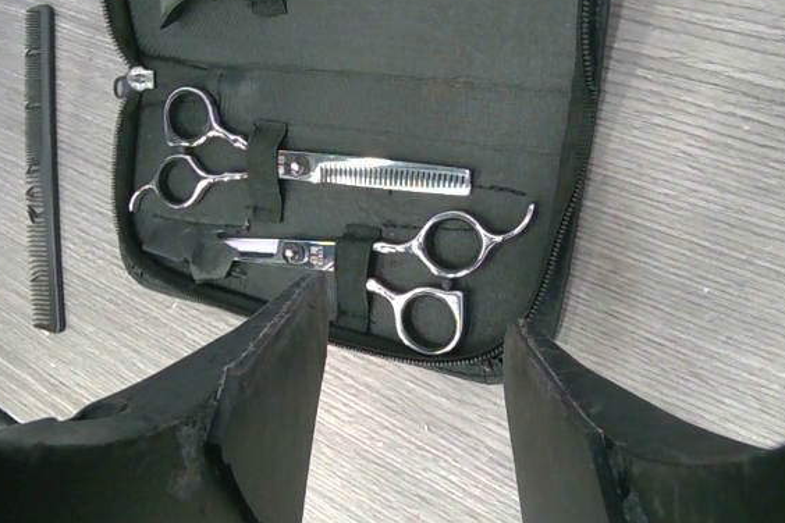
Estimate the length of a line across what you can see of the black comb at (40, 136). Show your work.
Actual size ≈ 17.1 cm
Endpoints: (36, 7), (47, 330)
Apparent size = sqrt((47 - 36)^2 + (330 - 7)^2) = 323 px
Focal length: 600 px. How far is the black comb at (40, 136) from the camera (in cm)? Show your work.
Distance = focal length * actual size / apparent size = 600 * 17.1 / 323 = 31.8 cm
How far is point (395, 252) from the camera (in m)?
0.23
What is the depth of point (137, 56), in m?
0.27
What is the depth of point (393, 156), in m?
0.23
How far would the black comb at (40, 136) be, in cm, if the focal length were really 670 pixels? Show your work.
Distance = focal length * actual size / apparent size = 670 * 17.1 / 323 = 35.5 cm
